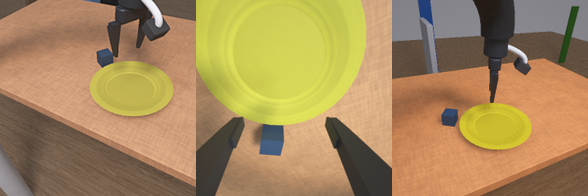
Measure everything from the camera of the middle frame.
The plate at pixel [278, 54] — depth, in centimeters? around 18 cm
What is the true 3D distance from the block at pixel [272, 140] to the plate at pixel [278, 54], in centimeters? around 13 cm
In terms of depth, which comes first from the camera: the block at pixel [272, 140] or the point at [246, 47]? the point at [246, 47]
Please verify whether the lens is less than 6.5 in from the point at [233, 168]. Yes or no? no
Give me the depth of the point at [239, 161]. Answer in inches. around 12 in
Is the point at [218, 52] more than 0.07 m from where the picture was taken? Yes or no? yes
